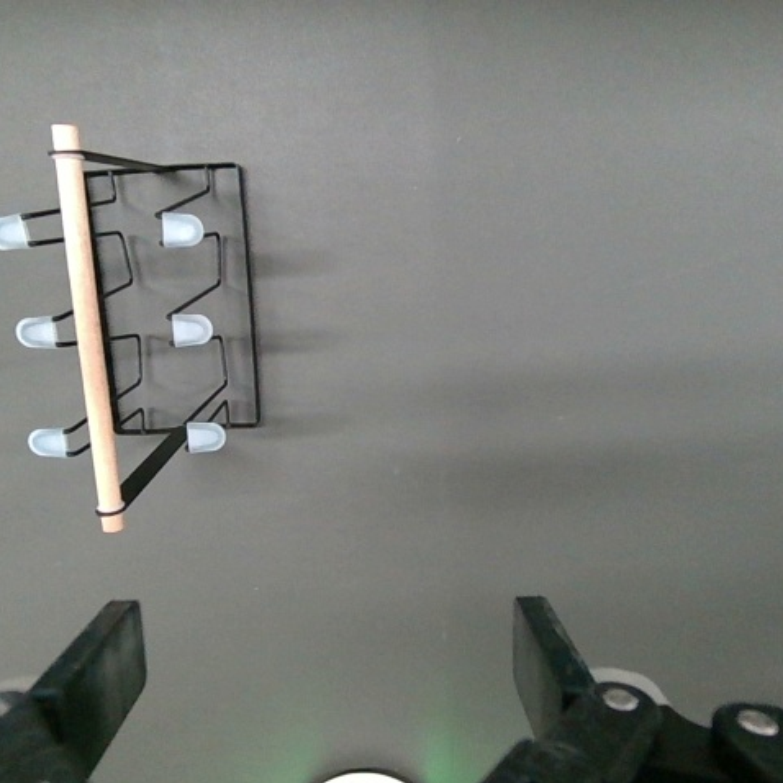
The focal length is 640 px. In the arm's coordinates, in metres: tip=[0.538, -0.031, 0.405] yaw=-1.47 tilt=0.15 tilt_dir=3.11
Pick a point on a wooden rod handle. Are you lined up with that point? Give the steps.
Wooden rod handle: pixel (64, 135)
Where the gripper would land: (367, 361)
Gap right in the picture ≈ -0.163 m
Gap up in the picture ≈ 0.163 m
Picture right, in the arm's axes = (cos(yaw), sin(yaw)) = (cos(-1.47), sin(-1.47)) = (0.101, -0.995)
Picture up, in the arm's axes = (-sin(yaw), cos(yaw)) = (0.995, 0.101)
Move = gap right × picture right + gap up × picture up = -0.163 × (0.101, -0.995) + 0.163 × (0.995, 0.101) = (0.146, 0.179) m
New position = tip + move = (0.538, -0.031) + (0.146, 0.179) = (0.684, 0.148) m
Distance to move = √(0.146² + 0.179²) = 0.231 m
Lined up (within 0.02 m)? 0.231 ≥ 0.02, so no
